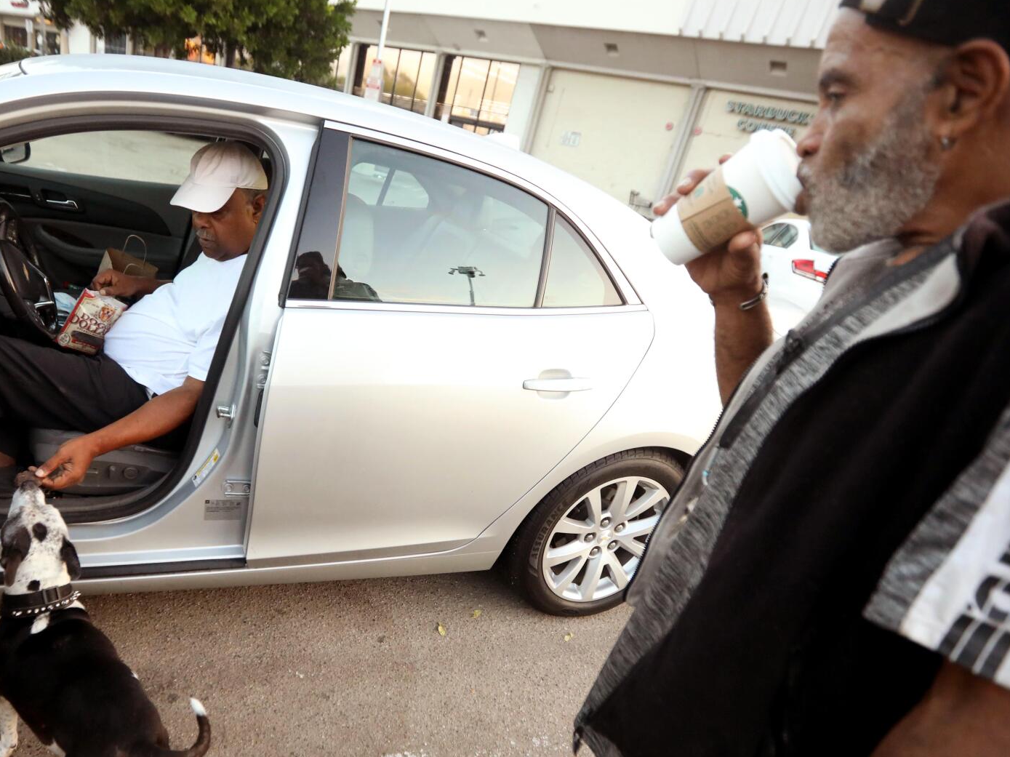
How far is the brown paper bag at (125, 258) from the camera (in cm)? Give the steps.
Edge pixels: (98, 268), (158, 268)
Real span ≈ 26.7 cm
Apparent span = 158 - 98 = 60 px
Focal length ≈ 760 px
Depth = focal length * real span / apparent span = 760 * 26.7 / 60 = 338.2 cm
